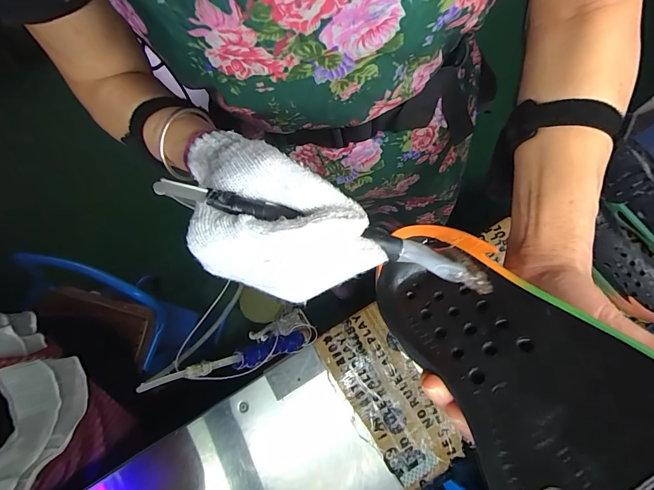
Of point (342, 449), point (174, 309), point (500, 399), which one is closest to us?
point (500, 399)

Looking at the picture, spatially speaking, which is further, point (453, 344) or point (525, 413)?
point (453, 344)

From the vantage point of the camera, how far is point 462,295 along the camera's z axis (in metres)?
0.237

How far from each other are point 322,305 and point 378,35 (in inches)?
44.96

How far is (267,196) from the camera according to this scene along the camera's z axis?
0.200 metres

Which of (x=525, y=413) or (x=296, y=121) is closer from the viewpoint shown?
(x=525, y=413)

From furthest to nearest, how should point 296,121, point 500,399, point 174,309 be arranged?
1. point 174,309
2. point 296,121
3. point 500,399

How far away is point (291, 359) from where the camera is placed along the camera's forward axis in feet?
1.774

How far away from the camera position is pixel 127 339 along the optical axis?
2.722 feet

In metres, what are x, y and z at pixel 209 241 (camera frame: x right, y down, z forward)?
(-0.064, -0.002, 0.189)

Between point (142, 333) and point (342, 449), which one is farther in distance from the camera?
point (142, 333)

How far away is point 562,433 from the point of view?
157mm

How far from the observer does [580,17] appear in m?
0.251

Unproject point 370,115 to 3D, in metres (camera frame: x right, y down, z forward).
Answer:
(0.035, -0.103, 0.272)

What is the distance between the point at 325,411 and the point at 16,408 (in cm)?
46.5

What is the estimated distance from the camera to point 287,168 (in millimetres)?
196

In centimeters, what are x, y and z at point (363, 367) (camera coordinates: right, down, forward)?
(5.6, 18.5, 53.4)

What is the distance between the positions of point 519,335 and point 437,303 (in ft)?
0.184

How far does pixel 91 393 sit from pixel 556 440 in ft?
2.413

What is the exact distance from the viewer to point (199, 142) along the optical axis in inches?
9.71

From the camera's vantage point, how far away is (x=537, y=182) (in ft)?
0.816

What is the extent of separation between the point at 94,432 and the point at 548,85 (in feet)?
2.775

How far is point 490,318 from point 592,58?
202 mm
